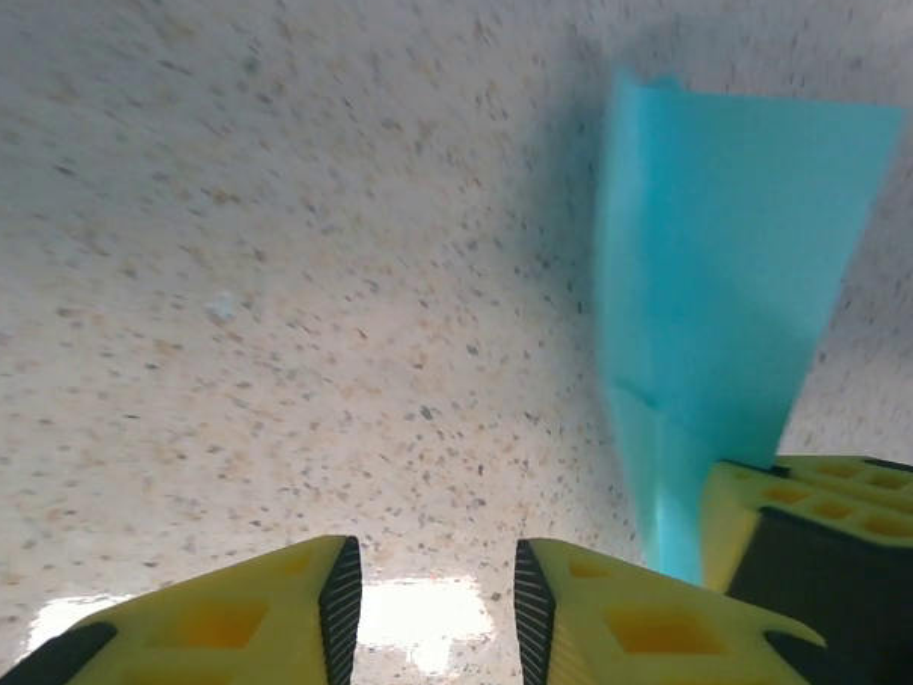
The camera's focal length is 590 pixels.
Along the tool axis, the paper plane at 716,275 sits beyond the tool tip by 9.7 centimeters.
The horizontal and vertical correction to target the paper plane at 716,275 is 8.1 centimeters right and 1.4 centimeters up.
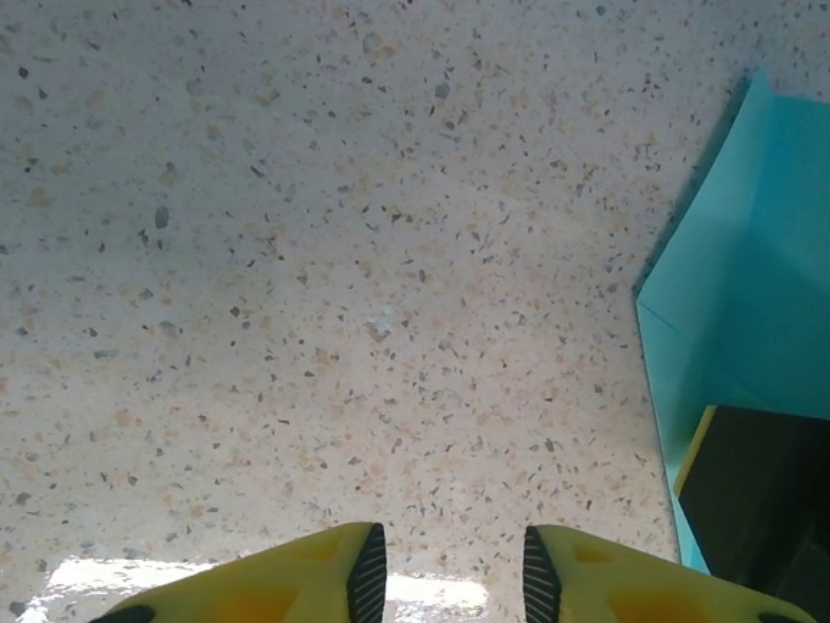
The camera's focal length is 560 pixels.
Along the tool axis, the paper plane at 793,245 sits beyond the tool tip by 13.2 centimeters.
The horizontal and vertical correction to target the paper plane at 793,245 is 12.3 centimeters right and 1.3 centimeters up.
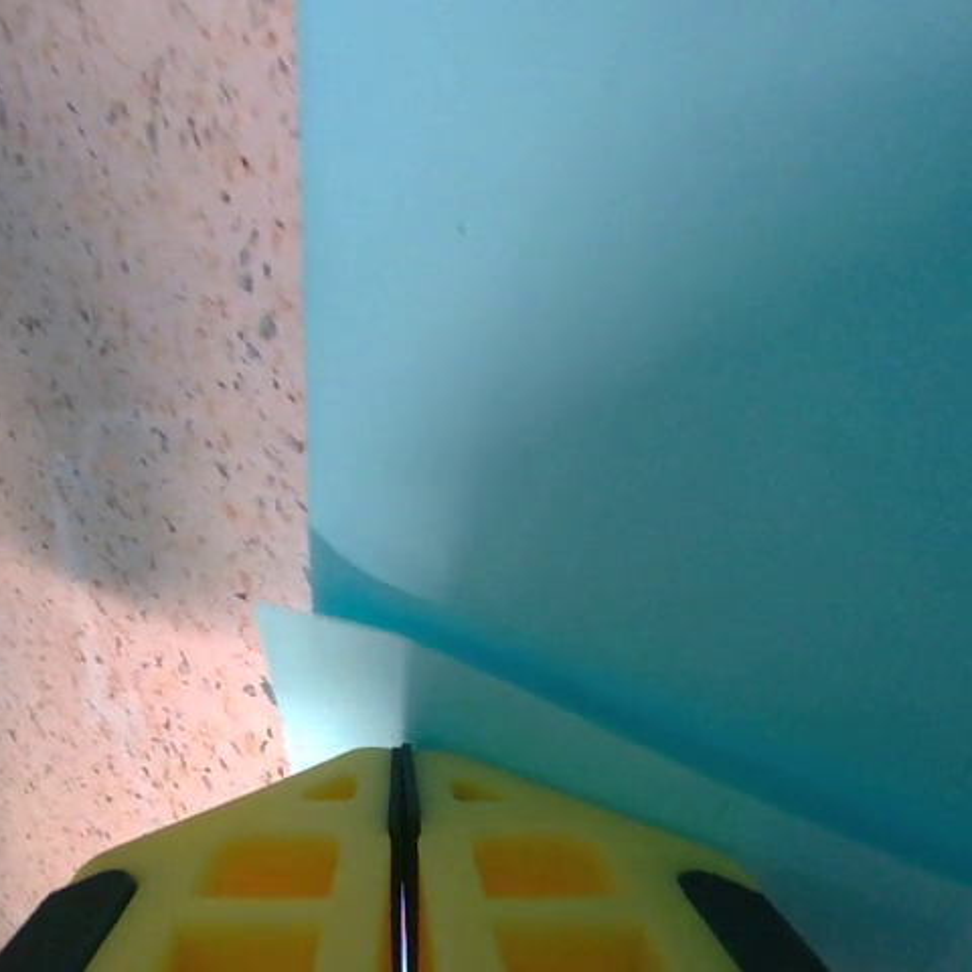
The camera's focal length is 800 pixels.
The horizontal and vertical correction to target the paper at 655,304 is 2.1 centimeters right and 5.7 centimeters up.
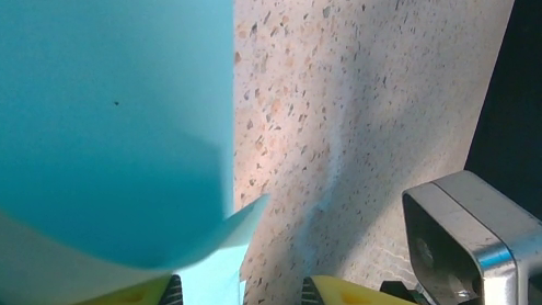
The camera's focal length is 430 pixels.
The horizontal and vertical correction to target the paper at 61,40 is 2.6 centimeters left and 5.7 centimeters up.
